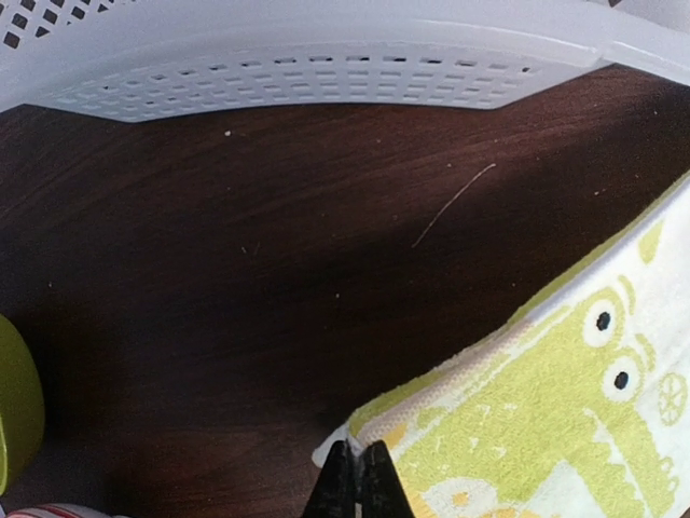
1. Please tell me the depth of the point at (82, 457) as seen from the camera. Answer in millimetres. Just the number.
147
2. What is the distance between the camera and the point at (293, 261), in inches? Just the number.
6
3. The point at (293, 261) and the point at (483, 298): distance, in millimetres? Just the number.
82
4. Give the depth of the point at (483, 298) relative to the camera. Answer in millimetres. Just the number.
148
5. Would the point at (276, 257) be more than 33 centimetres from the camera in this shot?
no
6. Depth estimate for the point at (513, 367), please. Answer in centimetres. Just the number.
14
